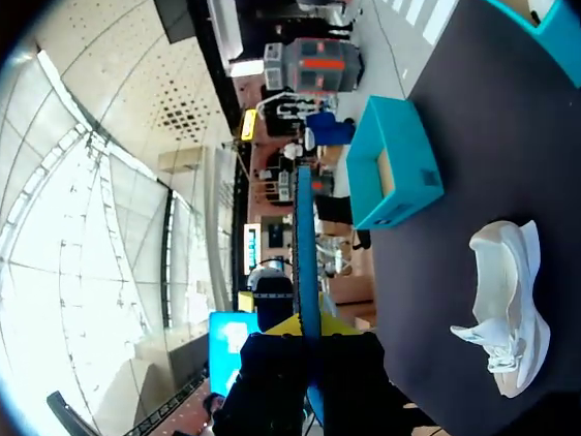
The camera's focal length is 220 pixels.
Between the point at (221,57) and the point at (250,106), the one that lies farther from the camera is the point at (250,106).
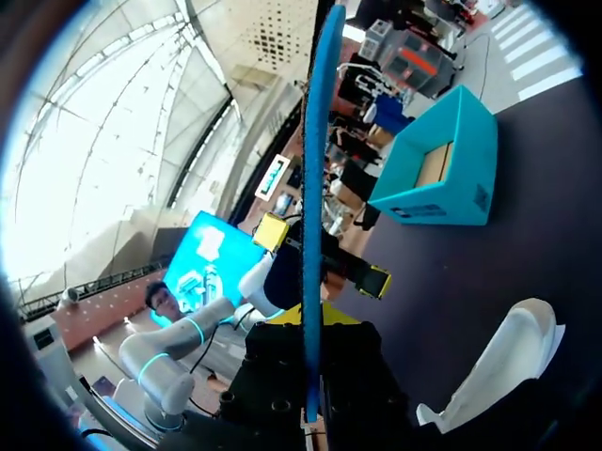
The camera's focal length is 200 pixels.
Between the point at (235,216) and the point at (194,147), the one that lies farther from the camera is the point at (235,216).
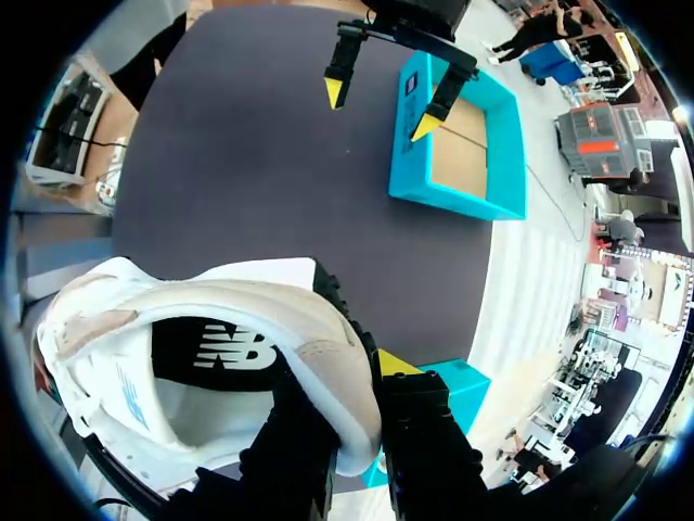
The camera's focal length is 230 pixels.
Between the point at (259,188) and the point at (408,274), the one that lies farther from the camera is the point at (408,274).
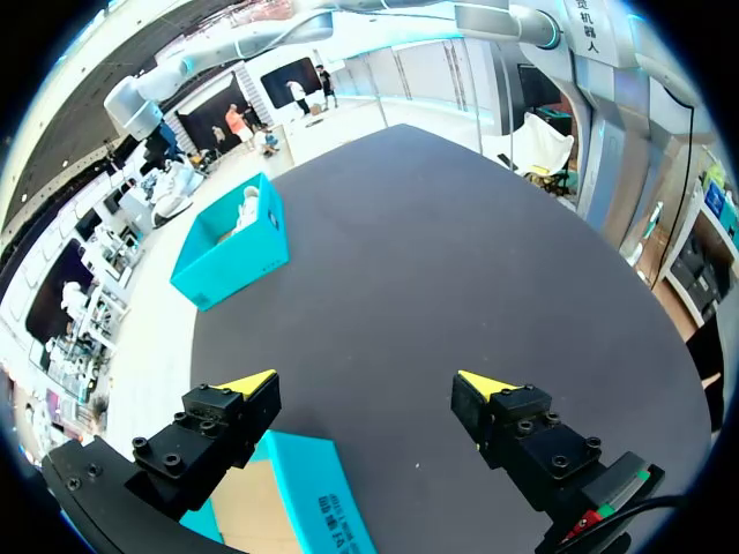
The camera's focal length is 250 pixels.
Between the point at (383,402) and the point at (435,92), the one that lies farther from the camera is the point at (435,92).
